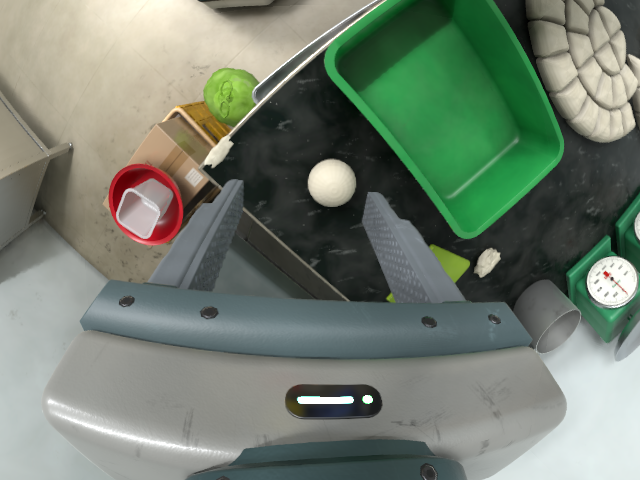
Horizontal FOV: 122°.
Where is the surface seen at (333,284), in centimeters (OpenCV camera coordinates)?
(1.9, 6.3, 41.8)

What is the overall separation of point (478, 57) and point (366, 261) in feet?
0.989

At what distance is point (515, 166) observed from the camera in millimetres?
305

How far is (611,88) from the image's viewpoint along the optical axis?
0.253 metres

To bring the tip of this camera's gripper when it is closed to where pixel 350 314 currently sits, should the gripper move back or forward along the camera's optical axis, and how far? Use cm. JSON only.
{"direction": "back", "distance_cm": 12.9}

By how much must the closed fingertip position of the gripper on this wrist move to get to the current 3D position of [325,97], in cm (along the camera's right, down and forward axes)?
(1.7, -12.7, 9.2)

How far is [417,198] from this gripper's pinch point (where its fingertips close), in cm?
20.6

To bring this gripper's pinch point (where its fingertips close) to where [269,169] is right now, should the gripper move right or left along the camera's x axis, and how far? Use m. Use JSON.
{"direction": "left", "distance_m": 0.047}

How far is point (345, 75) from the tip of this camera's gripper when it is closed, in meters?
0.171

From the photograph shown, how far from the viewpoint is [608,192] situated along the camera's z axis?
36.8 cm

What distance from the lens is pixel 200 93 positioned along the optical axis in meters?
1.052

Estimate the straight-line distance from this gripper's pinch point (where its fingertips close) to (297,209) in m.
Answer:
0.155

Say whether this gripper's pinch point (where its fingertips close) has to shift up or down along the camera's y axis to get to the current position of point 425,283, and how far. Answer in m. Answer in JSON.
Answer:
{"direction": "down", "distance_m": 0.044}

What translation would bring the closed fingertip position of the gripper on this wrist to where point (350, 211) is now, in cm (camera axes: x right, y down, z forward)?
(4.8, -0.8, 15.9)

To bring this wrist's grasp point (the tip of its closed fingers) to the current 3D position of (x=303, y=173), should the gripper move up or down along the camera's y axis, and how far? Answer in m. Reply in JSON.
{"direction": "up", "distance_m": 0.050}

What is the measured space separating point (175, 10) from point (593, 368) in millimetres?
1776

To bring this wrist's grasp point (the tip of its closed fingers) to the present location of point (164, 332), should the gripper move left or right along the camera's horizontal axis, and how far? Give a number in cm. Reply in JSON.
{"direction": "left", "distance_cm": 2.6}

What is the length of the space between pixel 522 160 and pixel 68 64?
1.710 meters

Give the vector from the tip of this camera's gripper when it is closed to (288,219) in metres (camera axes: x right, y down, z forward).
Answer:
(-0.028, 0.002, 0.160)

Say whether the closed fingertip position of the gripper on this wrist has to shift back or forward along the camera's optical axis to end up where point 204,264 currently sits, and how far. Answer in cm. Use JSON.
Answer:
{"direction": "back", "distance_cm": 9.4}
